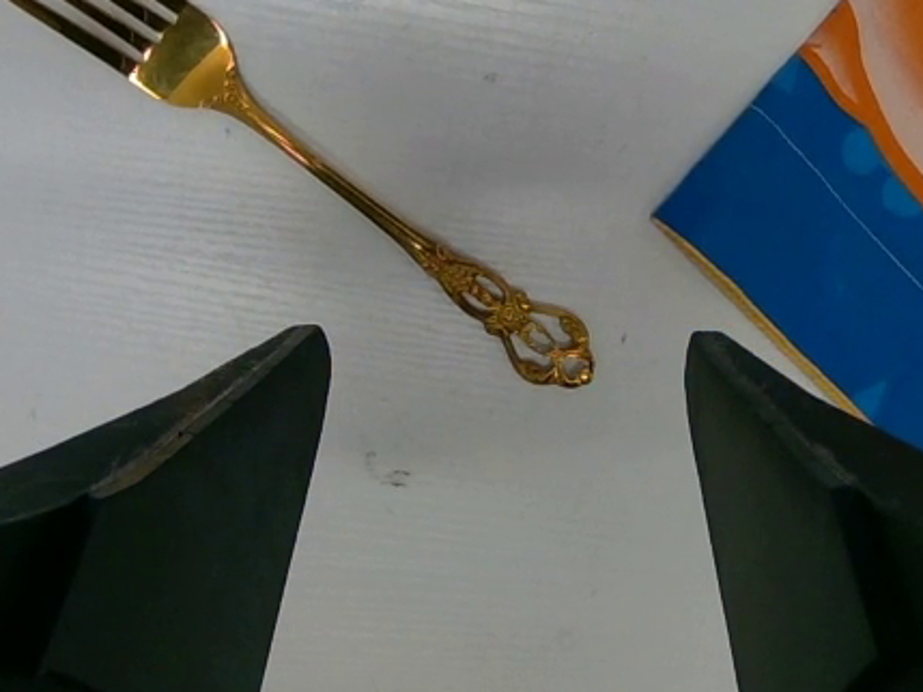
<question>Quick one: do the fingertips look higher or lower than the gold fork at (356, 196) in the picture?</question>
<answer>In the picture, the fingertips appear lower than the gold fork at (356, 196).</answer>
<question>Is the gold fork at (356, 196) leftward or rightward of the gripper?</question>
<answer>Pretty sure it's left.</answer>
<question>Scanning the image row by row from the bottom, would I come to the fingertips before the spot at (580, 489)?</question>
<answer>No.</answer>
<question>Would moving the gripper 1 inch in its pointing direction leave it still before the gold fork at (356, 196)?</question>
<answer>Yes</answer>
